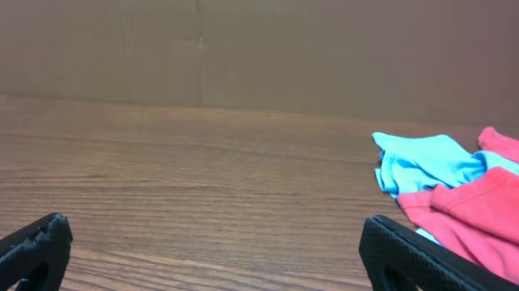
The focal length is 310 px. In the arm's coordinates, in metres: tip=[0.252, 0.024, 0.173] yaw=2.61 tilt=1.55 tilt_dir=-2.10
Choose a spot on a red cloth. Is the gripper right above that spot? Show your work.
Red cloth: at (472, 214)
Spot straight below the gripper: below the picture
Gap right in the picture ≈ 0.264 m
Gap up in the picture ≈ 0.176 m
Picture right, in the arm's axes = (cos(yaw), sin(yaw)) = (cos(2.61), sin(2.61)) = (-0.862, 0.507)
Picture up, in the arm's axes = (-sin(yaw), cos(yaw)) = (-0.507, -0.862)
Move = gap right · picture right + gap up · picture up = 0.264 · (-0.862, 0.507) + 0.176 · (-0.507, -0.862) = (-0.317, -0.018) m
Target = tip + move = (0.252, 0.024) + (-0.317, -0.018) = (-0.065, 0.006) m
Length of the move = √((-0.317)² + (-0.018)²) = 0.318 m
Lined up (within 0.02 m)? 0.318 ≥ 0.02, so no
